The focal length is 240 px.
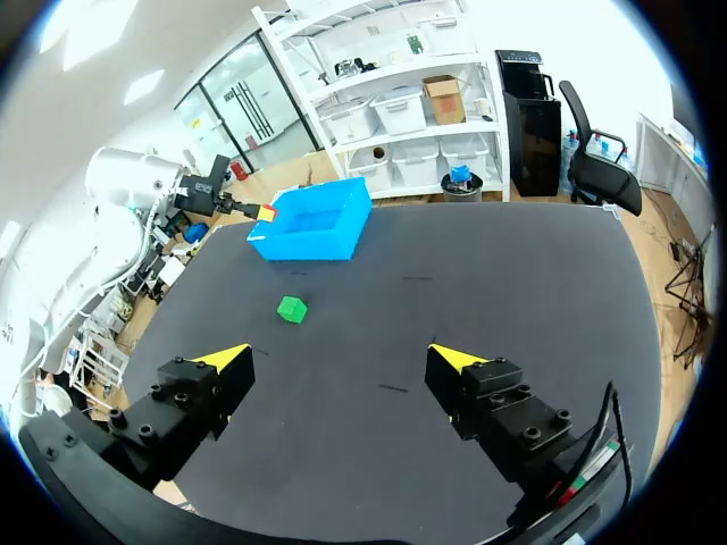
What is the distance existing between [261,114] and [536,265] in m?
4.209

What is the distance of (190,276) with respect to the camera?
2.104 ft

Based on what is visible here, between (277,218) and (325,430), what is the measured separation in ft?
1.508

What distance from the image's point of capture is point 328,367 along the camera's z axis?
0.975 feet

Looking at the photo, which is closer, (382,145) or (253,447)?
(253,447)

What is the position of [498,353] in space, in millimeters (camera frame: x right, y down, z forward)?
(168, 100, 222)

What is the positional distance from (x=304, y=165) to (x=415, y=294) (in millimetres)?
3155

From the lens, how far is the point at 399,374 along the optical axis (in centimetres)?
25.7

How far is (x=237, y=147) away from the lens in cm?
373.1

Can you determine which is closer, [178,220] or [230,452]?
[230,452]

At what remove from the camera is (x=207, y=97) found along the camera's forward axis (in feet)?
9.745

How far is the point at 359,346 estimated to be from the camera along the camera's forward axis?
11.91 inches

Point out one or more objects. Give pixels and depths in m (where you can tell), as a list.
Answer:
- box (312, 226)
- green cube (291, 307): 0.357 m

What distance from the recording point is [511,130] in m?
1.146

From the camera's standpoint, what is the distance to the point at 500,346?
22.7 centimetres

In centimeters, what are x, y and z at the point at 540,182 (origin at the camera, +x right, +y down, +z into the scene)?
(127.8, -56.1, 116.8)

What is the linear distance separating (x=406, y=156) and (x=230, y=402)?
161.2 centimetres

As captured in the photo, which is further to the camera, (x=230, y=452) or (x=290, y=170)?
(x=290, y=170)
